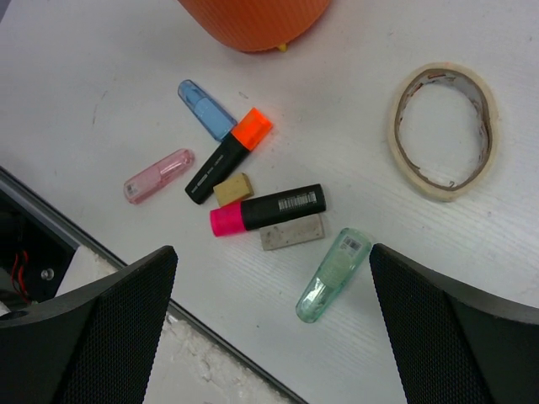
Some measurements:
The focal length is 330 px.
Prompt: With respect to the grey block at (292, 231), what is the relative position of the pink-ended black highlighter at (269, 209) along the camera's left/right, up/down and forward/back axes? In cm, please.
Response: left 2.0 centimetres, up 1.9 centimetres, forward 0.4 centimetres

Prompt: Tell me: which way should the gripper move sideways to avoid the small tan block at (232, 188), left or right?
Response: right

